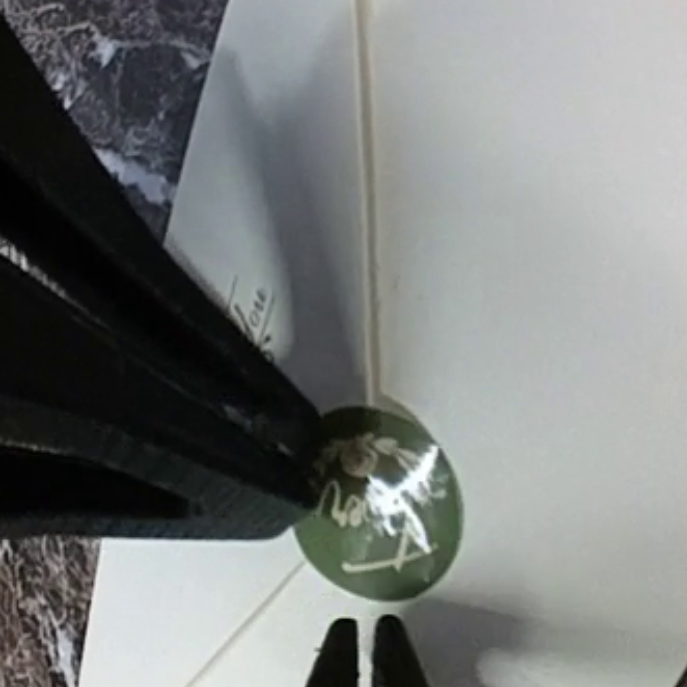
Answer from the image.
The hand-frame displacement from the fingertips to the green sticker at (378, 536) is 2 mm right, 11 mm up and 12 mm forward.
